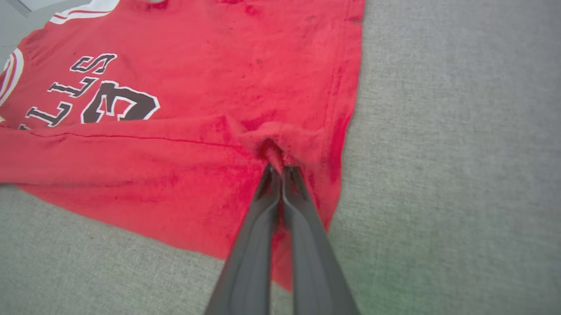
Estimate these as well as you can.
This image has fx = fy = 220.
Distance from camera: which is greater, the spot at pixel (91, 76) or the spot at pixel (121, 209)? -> The spot at pixel (91, 76)
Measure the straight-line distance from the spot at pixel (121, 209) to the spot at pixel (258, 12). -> About 8.0 in
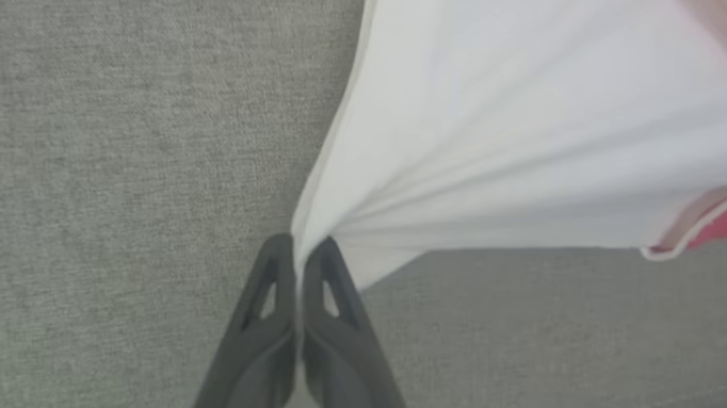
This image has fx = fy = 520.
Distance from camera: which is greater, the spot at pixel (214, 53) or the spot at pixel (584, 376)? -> The spot at pixel (584, 376)
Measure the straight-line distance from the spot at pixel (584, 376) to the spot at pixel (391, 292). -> About 3.5 in
